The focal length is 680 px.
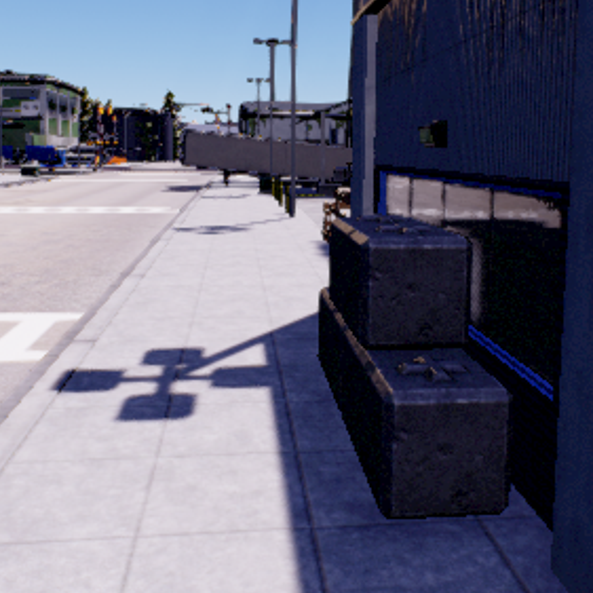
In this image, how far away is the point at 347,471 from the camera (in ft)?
19.6

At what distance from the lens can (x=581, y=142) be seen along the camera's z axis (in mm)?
3930

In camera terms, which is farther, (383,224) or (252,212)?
(252,212)

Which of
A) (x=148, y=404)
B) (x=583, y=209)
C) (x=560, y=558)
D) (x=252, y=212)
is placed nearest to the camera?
(x=583, y=209)

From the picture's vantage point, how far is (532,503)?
5373 millimetres

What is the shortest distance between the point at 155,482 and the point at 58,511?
30.5 inches

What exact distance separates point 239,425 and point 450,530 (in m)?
2.53

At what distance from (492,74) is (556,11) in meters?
1.21

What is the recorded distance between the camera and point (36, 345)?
34.7 ft

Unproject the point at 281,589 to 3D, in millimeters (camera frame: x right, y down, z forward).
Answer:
(-83, 1789, 4455)

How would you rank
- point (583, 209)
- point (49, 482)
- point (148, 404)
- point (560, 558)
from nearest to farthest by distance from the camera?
point (583, 209) < point (560, 558) < point (49, 482) < point (148, 404)

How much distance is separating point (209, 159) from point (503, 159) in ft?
154

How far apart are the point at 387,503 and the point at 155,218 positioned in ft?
84.7

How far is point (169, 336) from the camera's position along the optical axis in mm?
10081

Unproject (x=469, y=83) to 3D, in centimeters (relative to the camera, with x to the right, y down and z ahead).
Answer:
(170, -211, 637)

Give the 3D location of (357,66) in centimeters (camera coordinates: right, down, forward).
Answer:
(105, -396, 1110)

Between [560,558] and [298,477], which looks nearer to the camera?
[560,558]

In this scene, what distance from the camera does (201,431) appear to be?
679 cm

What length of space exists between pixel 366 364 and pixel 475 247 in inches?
73.6

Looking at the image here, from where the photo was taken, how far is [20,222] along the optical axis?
2731cm

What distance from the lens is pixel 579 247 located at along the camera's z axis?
13.2 feet

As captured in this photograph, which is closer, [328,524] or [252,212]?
[328,524]

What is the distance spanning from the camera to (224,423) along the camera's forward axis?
6.99 m
